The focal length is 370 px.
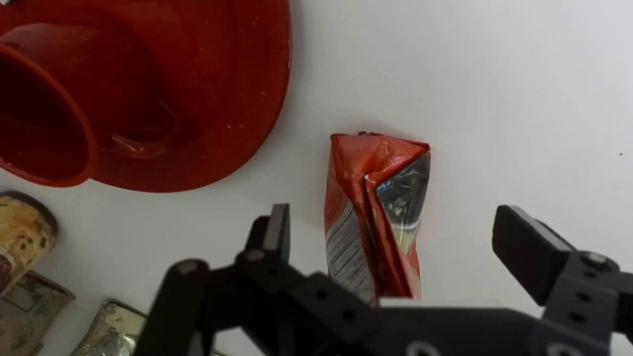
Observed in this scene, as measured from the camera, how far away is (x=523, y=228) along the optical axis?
0.138 meters

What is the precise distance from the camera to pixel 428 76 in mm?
230

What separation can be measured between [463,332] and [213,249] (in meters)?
0.308

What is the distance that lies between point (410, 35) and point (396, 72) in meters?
0.023

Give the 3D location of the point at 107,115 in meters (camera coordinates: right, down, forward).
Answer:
(-0.119, -0.036, 0.213)

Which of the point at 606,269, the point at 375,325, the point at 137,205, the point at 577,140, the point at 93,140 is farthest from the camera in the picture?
the point at 137,205

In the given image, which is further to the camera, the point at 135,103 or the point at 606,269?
the point at 135,103

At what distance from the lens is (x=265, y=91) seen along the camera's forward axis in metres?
0.241

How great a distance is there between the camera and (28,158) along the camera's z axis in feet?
0.774

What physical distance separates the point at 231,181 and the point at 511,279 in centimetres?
24.7

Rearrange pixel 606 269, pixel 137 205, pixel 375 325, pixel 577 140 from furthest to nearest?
pixel 137 205
pixel 577 140
pixel 606 269
pixel 375 325

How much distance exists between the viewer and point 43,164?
23.6cm

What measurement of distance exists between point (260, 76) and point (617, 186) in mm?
245

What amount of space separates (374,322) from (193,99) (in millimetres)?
228

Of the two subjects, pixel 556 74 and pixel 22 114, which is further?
pixel 22 114

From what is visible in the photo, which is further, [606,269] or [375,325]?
[606,269]

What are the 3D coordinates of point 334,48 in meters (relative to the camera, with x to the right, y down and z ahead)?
(0.011, -0.081, 0.232)

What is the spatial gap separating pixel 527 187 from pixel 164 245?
0.327m

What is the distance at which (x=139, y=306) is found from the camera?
1.489ft

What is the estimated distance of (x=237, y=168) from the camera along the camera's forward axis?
271 mm

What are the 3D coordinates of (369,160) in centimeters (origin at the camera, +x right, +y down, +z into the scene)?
(3.2, -1.1, 22.8)

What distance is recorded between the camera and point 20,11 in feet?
0.846

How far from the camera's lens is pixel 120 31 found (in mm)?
244
